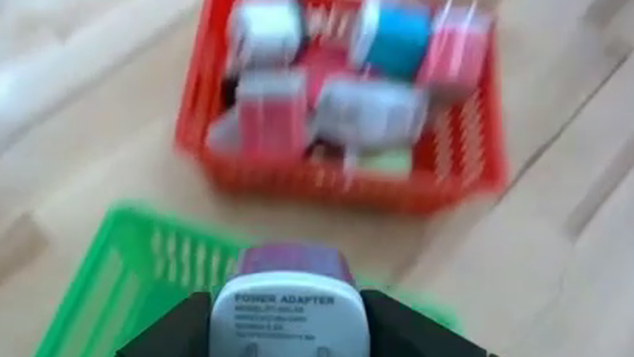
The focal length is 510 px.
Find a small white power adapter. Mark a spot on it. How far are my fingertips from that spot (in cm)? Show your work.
Where the fingertips would meet: at (289, 310), depth ≈ 11.0 cm
Small white power adapter: at (288, 356), depth ≈ 8.9 cm
Forward = object depth - fingertip depth = 8.9 - 11.0 = -2.1 cm
Right of the fingertips ≈ -0.2 cm
Down from the fingertips ≈ 0.5 cm
Distance = sqrt(forward^2 + right^2 + down^2) = sqrt((-2.1)^2 + (-0.2)^2 + 0.5^2) = 2.2 cm
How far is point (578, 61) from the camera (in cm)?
33.0
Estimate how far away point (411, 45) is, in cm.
25.1
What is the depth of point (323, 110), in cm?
25.1
